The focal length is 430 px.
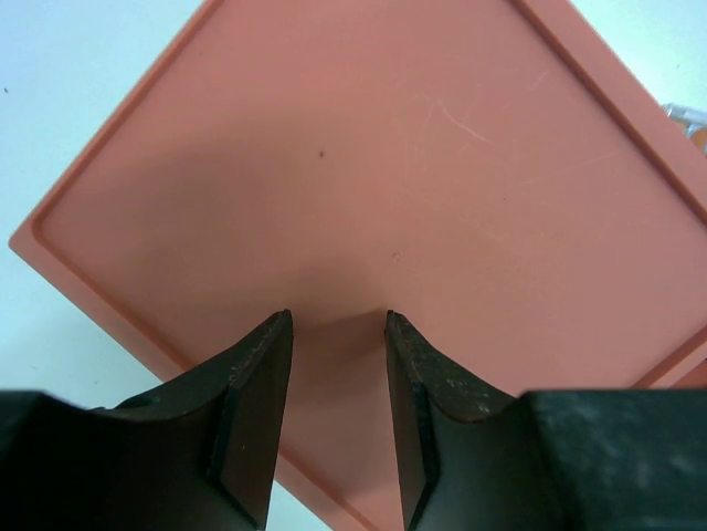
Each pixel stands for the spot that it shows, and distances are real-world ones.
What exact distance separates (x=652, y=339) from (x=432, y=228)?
86 mm

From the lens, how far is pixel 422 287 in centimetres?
14.7

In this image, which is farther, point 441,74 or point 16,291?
point 16,291

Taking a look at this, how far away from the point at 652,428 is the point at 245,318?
13.4cm

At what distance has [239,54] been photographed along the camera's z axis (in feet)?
0.440

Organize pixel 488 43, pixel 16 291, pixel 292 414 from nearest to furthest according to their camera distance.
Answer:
pixel 488 43
pixel 292 414
pixel 16 291

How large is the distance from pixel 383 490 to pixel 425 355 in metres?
0.091

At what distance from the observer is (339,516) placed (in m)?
0.164

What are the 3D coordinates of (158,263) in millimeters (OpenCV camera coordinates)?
(-68, -1, 148)

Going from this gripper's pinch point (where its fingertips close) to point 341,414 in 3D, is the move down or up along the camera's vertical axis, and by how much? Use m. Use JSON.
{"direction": "down", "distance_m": 0.035}

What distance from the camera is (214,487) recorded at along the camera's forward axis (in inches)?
2.75

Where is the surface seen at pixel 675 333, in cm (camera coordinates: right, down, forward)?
(11.0, 2.3, 14.8)

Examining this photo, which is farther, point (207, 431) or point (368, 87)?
point (368, 87)

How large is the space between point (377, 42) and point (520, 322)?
0.102 m

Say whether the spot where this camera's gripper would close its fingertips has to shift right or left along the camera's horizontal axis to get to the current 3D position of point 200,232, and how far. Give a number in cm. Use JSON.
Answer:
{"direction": "left", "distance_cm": 4.7}

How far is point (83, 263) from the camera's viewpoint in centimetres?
14.6

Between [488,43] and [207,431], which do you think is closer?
[207,431]

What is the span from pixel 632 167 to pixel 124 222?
0.550 feet

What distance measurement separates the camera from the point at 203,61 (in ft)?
0.440

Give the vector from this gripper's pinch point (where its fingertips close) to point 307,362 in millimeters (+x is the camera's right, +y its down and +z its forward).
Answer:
(-11, 16, 5)

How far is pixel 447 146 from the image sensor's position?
0.137m

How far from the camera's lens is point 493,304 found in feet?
0.481

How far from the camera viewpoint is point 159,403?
0.235 ft

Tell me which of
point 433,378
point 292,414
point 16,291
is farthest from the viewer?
point 16,291

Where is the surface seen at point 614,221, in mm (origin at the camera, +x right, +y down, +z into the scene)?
(85, -15, 141)

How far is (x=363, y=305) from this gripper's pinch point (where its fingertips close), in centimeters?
1.0

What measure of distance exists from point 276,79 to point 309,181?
0.110 feet
